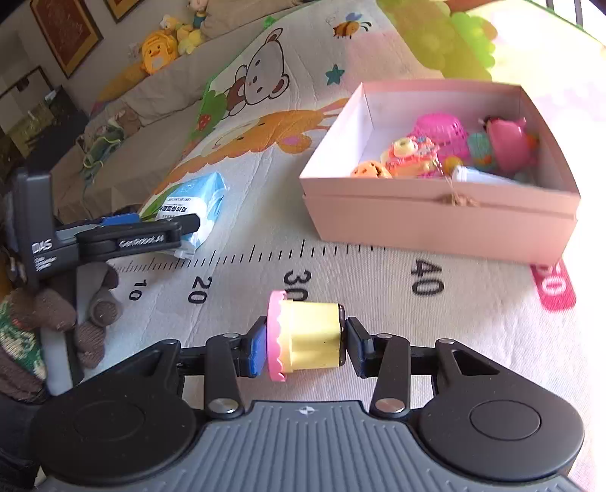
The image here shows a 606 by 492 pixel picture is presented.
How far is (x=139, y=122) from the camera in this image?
1.380 meters

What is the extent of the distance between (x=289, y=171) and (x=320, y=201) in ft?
0.489

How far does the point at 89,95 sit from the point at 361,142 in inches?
97.38

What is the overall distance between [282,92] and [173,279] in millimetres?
489

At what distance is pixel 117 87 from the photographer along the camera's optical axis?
1.246 metres

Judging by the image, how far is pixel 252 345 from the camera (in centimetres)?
10.0

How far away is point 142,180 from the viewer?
90.3 cm

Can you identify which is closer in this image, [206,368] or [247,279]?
[206,368]

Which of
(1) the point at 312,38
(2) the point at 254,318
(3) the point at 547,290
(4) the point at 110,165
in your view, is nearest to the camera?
(3) the point at 547,290

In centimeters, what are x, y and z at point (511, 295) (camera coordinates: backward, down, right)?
(-15.8, 2.7, 14.2)

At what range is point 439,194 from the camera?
0.157 metres

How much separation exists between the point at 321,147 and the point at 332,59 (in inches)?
14.59

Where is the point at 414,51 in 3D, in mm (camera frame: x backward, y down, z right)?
(-340, -328, 172)

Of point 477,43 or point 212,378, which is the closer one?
point 212,378

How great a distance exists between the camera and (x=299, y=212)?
0.924ft

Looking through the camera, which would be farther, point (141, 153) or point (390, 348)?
point (141, 153)

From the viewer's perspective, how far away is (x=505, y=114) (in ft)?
0.757

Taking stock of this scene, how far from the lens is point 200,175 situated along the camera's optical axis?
0.413m

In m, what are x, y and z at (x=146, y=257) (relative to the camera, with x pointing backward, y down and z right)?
(-0.327, 0.002, -0.210)

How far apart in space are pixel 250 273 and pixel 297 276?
0.157 feet

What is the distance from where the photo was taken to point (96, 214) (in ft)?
3.935

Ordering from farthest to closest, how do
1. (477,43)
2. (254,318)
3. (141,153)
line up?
1. (141,153)
2. (477,43)
3. (254,318)

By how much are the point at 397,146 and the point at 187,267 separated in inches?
9.81
